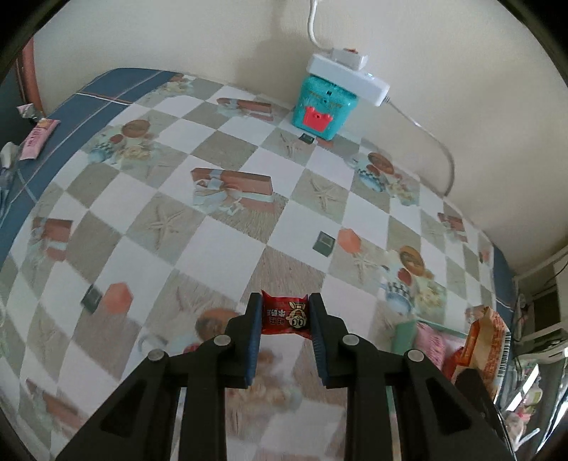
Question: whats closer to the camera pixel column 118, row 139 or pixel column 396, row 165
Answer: pixel column 118, row 139

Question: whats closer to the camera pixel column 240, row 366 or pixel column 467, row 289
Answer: pixel column 240, row 366

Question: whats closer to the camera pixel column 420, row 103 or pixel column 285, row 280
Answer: pixel column 285, row 280

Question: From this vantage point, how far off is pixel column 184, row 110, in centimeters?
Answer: 26.2

